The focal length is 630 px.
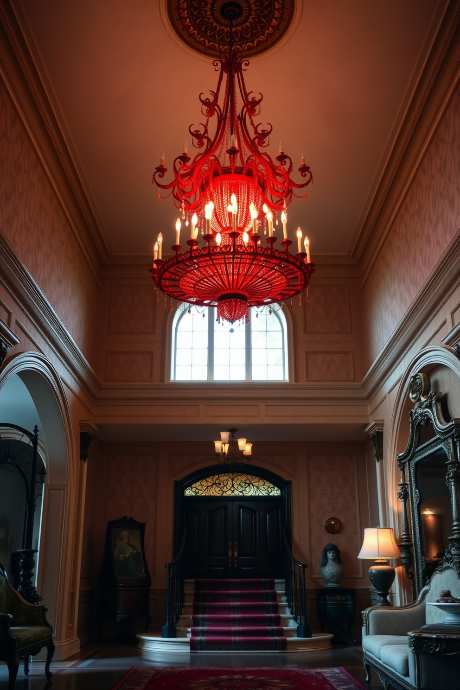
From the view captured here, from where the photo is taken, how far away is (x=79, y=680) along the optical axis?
21.4 feet

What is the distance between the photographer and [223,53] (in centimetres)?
639

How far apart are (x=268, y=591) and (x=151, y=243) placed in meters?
5.94

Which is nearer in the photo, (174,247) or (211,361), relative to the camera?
(174,247)

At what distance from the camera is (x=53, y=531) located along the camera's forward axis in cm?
827

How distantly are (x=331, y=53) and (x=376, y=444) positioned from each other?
5246 millimetres

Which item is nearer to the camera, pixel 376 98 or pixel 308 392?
pixel 376 98

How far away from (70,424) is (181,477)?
308cm

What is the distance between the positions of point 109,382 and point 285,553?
162 inches

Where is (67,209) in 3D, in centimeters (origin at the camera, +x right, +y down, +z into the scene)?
(-212, -177, 827)

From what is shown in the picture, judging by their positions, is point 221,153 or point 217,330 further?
point 217,330

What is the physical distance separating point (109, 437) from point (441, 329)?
20.9ft

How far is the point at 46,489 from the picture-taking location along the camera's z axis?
334 inches

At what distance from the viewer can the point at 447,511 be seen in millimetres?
6270

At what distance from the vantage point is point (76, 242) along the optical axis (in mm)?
8977

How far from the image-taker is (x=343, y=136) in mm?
7637

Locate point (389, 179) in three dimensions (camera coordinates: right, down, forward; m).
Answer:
(2.04, -2.12, 8.10)

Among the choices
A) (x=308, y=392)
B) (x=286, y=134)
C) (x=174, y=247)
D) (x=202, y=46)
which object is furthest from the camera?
(x=308, y=392)

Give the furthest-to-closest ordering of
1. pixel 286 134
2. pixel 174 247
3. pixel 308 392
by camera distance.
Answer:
pixel 308 392
pixel 286 134
pixel 174 247

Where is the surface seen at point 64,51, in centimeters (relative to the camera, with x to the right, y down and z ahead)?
(-166, -294, 634)

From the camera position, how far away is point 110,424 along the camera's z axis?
32.5 feet

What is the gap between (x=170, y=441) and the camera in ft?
36.8

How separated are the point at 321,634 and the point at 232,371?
4.26 meters
